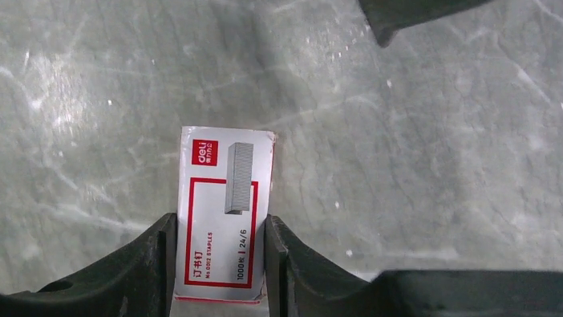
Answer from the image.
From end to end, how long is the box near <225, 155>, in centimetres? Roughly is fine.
~7cm
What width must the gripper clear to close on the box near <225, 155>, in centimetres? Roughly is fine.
~4cm
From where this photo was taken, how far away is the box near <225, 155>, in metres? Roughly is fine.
~0.14m
